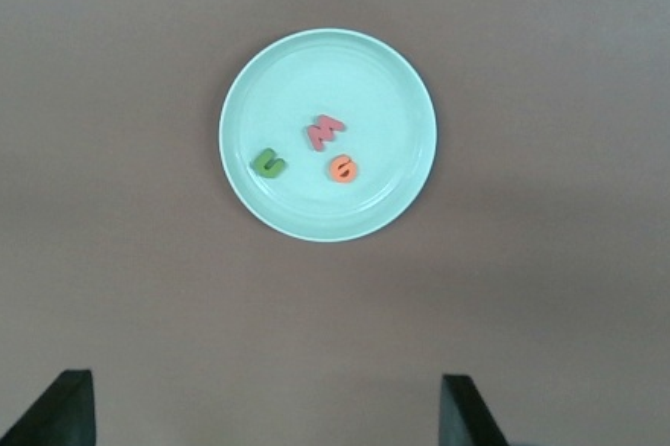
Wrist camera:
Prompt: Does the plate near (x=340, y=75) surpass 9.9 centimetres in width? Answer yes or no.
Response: Yes

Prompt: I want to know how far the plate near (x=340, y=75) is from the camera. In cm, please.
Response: It's about 54.3 centimetres away.

